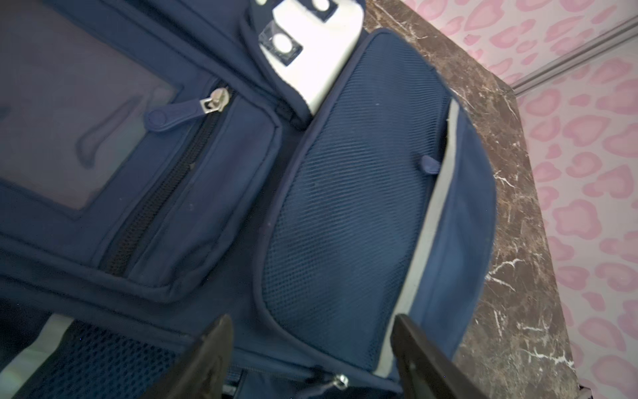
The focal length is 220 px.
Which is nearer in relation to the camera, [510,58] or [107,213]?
[107,213]

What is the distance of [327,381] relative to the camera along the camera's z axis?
13.3 cm

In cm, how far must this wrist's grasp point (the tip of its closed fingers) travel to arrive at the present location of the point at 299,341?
3.0

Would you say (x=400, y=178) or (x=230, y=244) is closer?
(x=230, y=244)

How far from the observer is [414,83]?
19.6 cm

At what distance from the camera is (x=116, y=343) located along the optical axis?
124mm

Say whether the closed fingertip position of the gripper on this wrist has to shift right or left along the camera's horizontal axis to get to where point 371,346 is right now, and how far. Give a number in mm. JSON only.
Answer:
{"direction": "right", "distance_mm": 37}

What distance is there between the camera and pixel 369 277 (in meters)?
0.14

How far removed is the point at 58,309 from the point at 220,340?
8.8 cm

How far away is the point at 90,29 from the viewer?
0.12 meters

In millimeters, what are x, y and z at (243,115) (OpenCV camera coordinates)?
(-42, -49, 138)

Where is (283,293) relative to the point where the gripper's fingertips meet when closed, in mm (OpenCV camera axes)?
(-14, -5, 23)

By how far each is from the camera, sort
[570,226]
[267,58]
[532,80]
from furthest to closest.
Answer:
1. [532,80]
2. [570,226]
3. [267,58]

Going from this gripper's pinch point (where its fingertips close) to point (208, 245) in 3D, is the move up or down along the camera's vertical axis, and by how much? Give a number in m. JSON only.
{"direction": "up", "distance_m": 0.028}

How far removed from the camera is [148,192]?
0.12 meters

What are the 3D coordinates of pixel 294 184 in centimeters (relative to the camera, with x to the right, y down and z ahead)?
(-1.0, -0.8, 12.9)

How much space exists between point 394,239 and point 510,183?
0.54 meters

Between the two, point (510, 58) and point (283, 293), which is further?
point (510, 58)

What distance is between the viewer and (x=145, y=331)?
11.3cm

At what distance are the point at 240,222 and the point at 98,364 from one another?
0.10 meters

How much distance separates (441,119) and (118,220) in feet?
0.81

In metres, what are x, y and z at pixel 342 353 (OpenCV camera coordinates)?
(0.018, 0.081, 0.126)

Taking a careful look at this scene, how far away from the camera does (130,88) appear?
4.87 inches

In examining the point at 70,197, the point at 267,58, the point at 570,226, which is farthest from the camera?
the point at 570,226

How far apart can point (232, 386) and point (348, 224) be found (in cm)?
12.0

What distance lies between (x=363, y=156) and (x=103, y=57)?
15.8cm

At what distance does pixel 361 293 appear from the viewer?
0.14m
